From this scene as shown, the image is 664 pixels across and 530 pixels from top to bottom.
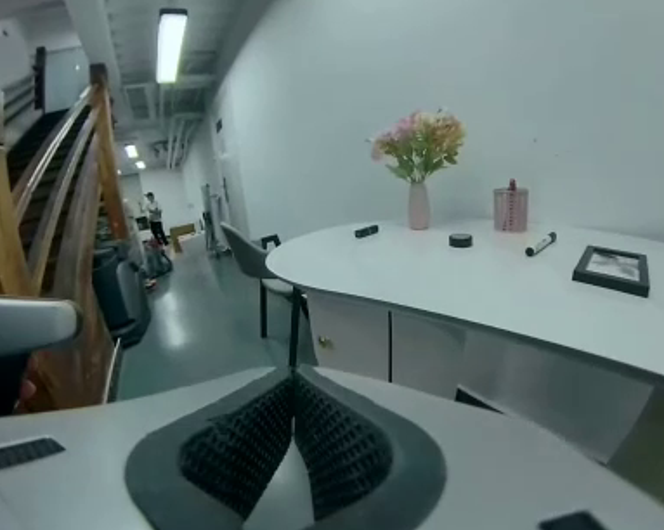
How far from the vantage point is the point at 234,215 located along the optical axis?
128.20 inches

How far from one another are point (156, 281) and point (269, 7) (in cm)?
340.1

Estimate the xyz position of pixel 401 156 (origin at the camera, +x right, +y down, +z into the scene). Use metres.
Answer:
(0.194, -0.288, 0.674)

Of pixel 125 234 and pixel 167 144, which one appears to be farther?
pixel 167 144

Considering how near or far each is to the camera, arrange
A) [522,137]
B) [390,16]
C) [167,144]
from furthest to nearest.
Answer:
[167,144]
[390,16]
[522,137]

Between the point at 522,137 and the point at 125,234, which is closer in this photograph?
the point at 522,137

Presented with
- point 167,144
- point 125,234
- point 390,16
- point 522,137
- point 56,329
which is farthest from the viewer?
point 167,144

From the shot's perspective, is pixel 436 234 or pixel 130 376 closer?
pixel 436 234

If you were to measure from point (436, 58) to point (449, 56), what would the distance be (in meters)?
0.052

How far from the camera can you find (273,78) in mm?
1546

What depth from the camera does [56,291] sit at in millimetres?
683

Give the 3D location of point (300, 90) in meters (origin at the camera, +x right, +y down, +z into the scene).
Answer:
(-0.159, -1.018, 1.333)

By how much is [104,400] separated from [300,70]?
6.942 feet

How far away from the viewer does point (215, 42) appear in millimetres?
2132

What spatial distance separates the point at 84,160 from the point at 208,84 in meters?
2.210

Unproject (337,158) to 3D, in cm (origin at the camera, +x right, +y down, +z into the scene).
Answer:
(3.5, -53.4, 125.9)

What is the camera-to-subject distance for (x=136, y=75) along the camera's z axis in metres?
2.211

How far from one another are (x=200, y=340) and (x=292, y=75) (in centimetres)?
190.8

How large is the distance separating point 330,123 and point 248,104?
4.231ft

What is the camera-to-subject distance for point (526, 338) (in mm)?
255

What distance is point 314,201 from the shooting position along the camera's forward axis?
60.76 inches

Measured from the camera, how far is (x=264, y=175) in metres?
2.081

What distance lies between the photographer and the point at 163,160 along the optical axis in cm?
381.9
